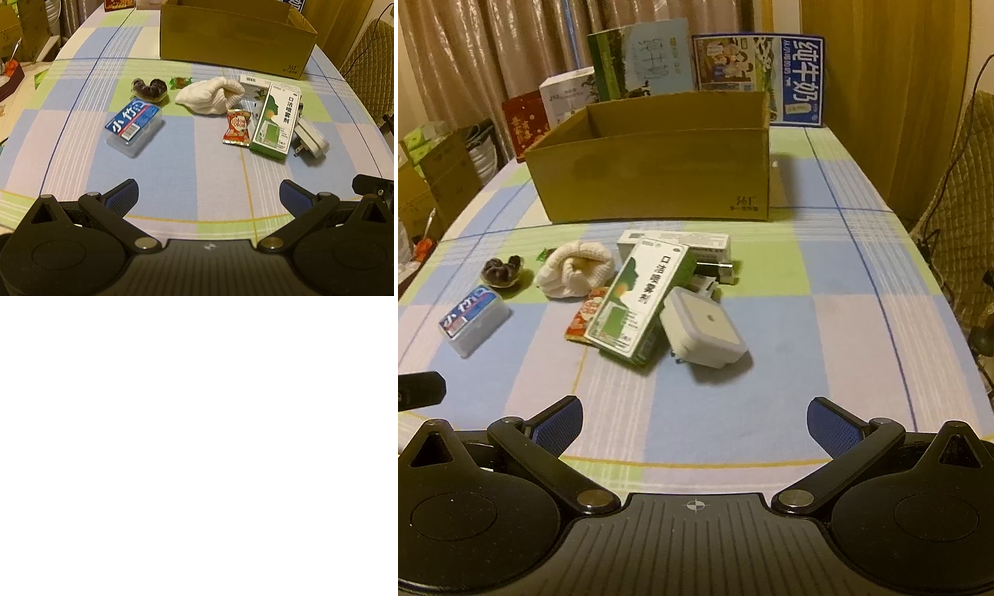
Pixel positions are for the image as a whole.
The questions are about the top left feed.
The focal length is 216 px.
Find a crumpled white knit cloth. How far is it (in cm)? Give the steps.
Location: (212, 95)
Opposite edges: (206, 80), (214, 115)
Size in the image = √((214 − 206)² + (115 − 80)²) = 36 px
Real size ≈ 5.8 cm
Depth = focal length × real size / size in the image = 216 × 5.8 / 36 = 34.8 cm
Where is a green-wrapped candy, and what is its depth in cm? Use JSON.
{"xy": [180, 82], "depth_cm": 39.3}
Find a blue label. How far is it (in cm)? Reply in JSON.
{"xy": [134, 128], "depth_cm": 28.2}
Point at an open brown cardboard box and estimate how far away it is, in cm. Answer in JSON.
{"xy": [233, 41], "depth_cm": 41.8}
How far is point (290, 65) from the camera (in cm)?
45.6
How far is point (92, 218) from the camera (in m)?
0.072
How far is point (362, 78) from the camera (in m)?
0.843
